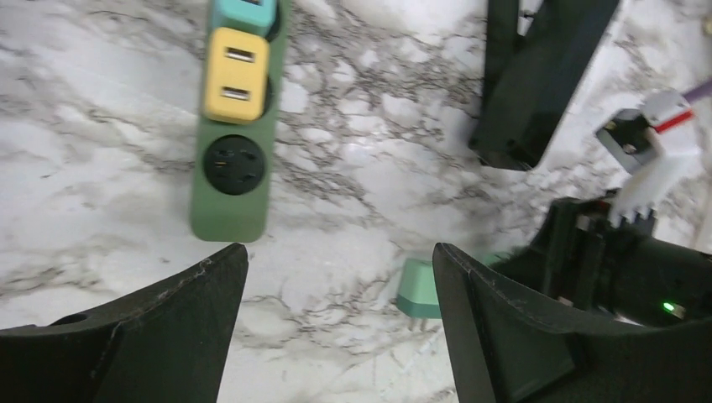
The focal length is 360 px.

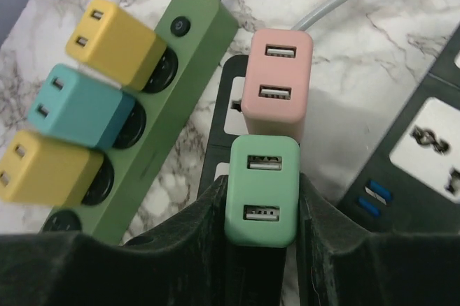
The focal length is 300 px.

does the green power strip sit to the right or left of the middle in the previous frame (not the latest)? Left.
